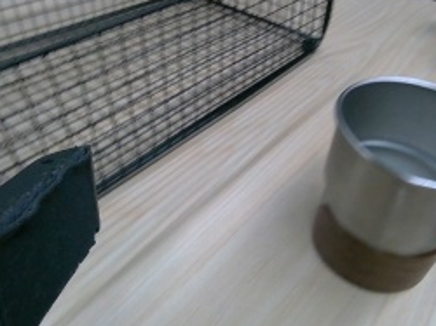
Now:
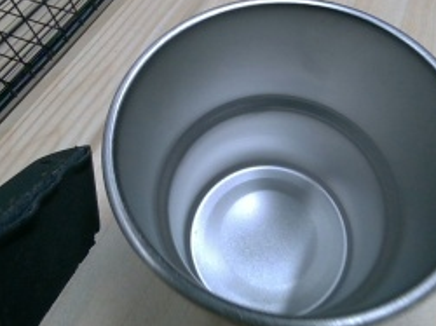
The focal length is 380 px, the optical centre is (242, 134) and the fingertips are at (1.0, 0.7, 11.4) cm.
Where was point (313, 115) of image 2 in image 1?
[413, 155]
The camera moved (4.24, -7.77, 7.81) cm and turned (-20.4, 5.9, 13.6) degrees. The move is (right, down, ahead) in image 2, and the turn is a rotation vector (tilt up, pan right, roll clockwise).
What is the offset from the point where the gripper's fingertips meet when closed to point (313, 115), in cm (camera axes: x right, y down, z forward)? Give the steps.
Match in image 1: (413, 155)
Lens distortion: small
With the camera's turn undone = (413, 155) rotated by (20.4, -5.9, -13.6) degrees = (361, -19)
Parallax in y = -19 - 115 = -134 px
Pixels from centre = -19 - 134 = -153 px
Depth = (focal length × move down - pixels from centre × move ahead) / parallax = (380 × (-7.77) - (-153) × 7.81) / (-134) = (-2952.6 - (-1194.93)) / (-134) = -1757.67 / (-134) = 13.1 cm
Right of the camera = (x - centre x) × depth / focal length = (313 - 242) × 13.1 / 380 = 2.4 cm
Down from the camera = (y - centre y) × depth / focal length = (115 - 134) × 13.1 / 380 = -0.7 cm
From the fingertips = (right, down, depth) - fingertips = (2.4, -0.7, 13.1) - (1.0, 0.7, 11.4) = (1.4, -1.4, 1.7) cm
Between the fingers? no
